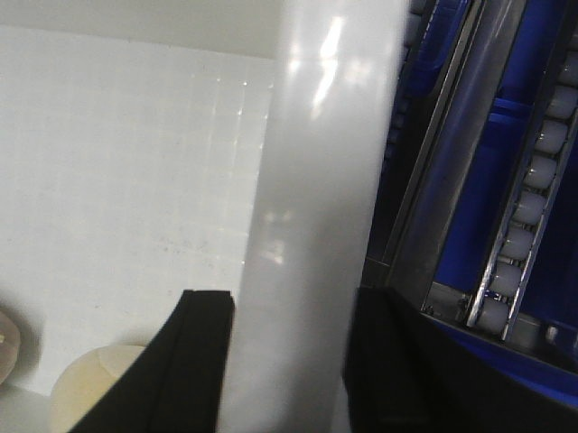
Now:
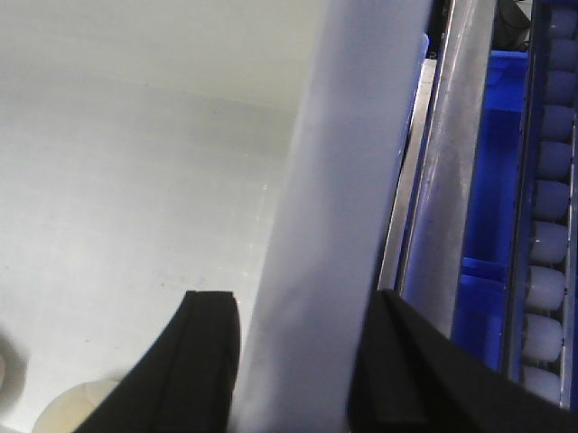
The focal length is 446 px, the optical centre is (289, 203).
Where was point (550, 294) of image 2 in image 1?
[554, 142]
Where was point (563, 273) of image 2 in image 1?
[567, 127]
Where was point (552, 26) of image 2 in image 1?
out of view
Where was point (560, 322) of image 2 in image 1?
[557, 162]
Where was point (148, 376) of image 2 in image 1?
on the gripper
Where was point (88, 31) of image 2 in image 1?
out of view
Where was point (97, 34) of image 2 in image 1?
out of view
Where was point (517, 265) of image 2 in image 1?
[533, 119]
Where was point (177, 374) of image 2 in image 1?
on the gripper
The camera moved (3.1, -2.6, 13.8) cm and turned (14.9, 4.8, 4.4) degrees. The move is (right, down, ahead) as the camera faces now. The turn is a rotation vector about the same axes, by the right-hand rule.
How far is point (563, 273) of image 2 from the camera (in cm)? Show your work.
Match in image 1: (567, 127)
Lens distortion: small
Corrected for the turn = (567, 127) rotated by (-14.9, -4.8, -4.4) degrees = (512, 226)
Shift in x = 512 − 563 = -51 px
Pixels from centre = 512 − 289 = 223 px
Depth = (focal length × move right − pixels from centre × move ahead) / shift = (446 × 3.1 − 223 × 13.8) / (-51) = (1382.6 − 3077.4) / (-51) = -1694.8 / (-51) = 33.2 cm
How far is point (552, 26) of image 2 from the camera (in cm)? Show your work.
Match in image 1: out of view, so can't triangulate
Depth by eye ≈ 43.4 cm
